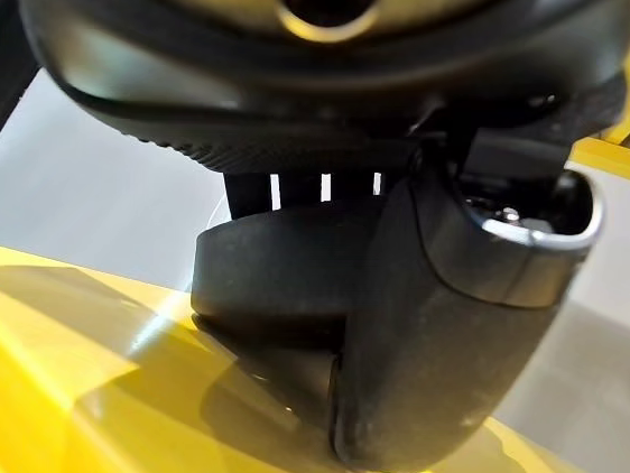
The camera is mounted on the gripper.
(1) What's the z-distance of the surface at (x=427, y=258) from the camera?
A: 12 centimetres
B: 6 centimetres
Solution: B
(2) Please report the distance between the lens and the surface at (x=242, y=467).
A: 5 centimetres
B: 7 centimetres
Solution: B
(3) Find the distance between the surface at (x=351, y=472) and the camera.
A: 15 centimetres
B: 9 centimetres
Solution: B
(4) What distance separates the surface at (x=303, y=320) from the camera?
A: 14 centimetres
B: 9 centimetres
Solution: B
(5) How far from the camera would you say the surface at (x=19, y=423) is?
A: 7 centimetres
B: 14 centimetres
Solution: A
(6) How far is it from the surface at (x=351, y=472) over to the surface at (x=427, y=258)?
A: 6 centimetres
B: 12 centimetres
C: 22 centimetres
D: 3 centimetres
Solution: A
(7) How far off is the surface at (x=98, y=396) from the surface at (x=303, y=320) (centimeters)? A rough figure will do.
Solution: 5 centimetres
